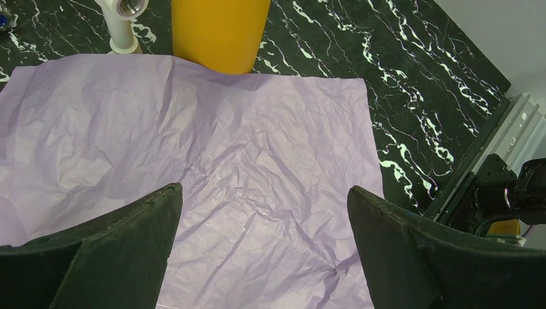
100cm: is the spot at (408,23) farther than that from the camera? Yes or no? No.
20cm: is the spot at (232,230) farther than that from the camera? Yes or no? Yes.
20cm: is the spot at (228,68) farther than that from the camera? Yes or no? Yes.
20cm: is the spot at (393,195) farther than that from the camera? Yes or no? Yes.
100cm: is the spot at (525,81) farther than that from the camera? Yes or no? No.
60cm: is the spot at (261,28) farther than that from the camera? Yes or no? No.
